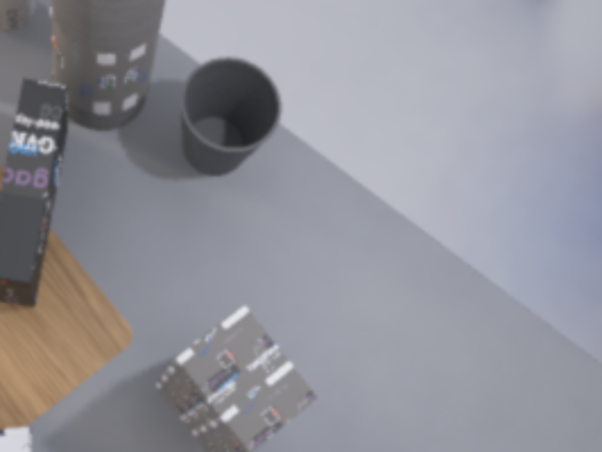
> Please tell me the depth of the box near x=28, y=193 as seen from the camera. Answer in centimeters. Reply in plain English.
Around 70.5 centimetres.
> In terms of distance to the camera, which is greater: pixel x=209, y=35 or pixel x=44, y=10? Reply in plain English.
Pixel x=209, y=35, it's more distant.
> From the camera's point of view, which is nearer: pixel x=26, y=204 or pixel x=241, y=84? Reply in plain English.
Pixel x=26, y=204 is nearer the lens.
> What's the distance between the box near x=28, y=193 and pixel x=401, y=87, in centimeters? Reply in plain English.
roughly 114.7 centimetres
